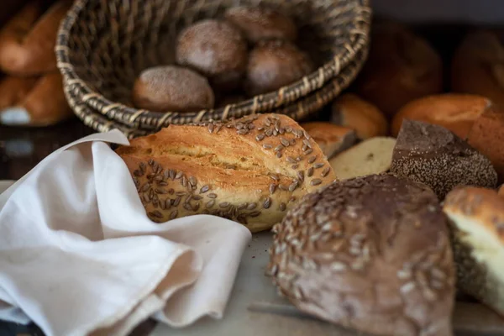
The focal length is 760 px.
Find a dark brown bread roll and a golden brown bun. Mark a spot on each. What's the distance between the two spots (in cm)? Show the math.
Dark brown bread roll: at (439, 159), depth ≈ 67.3 cm
Golden brown bun: at (228, 170), depth ≈ 65.9 cm
Difference across the image ≈ 18.8 cm
Depth difference = 67.3 - 65.9 = 1.4 cm
Total distance = sqrt(difference across the image^2 + depth difference^2) = sqrt(18.8^2 + 1.4^2) = 18.9 cm
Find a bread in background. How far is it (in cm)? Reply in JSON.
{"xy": [444, 112], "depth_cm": 77.9}
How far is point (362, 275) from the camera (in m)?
0.533
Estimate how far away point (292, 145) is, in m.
0.658
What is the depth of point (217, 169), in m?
0.659
